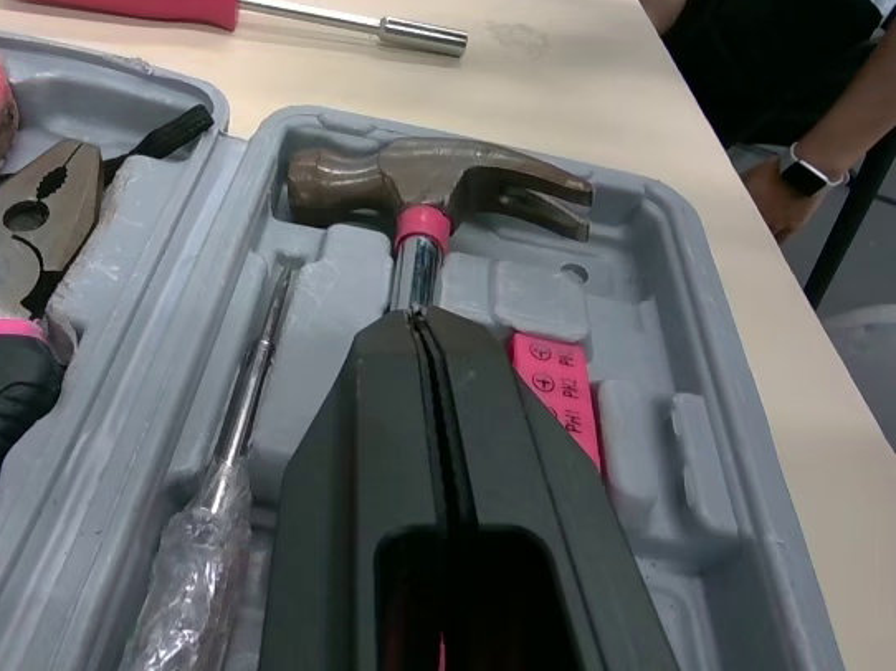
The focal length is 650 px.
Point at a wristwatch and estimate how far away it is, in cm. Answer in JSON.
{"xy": [805, 172], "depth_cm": 82.8}
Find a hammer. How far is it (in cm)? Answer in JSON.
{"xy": [433, 189], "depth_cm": 15.8}
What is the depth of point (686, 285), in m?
0.152
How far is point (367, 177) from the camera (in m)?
0.159
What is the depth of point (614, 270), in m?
0.173
